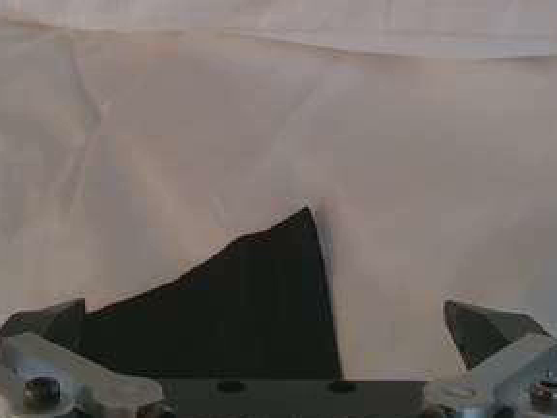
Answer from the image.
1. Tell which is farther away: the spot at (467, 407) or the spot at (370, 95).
the spot at (370, 95)
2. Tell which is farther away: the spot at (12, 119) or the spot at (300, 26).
the spot at (12, 119)
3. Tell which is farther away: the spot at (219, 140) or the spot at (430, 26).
the spot at (219, 140)
